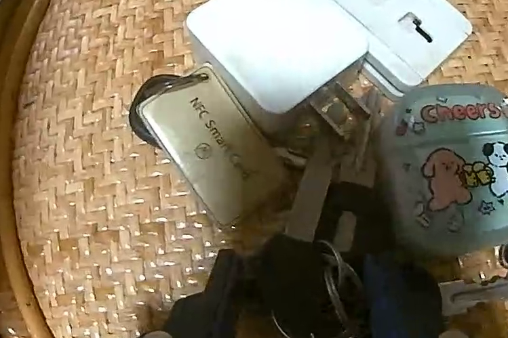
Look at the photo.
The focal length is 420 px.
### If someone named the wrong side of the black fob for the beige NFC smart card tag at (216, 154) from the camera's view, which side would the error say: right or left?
right

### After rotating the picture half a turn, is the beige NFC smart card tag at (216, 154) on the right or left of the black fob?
right

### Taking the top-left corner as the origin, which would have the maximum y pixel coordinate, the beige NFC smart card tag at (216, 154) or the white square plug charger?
the beige NFC smart card tag

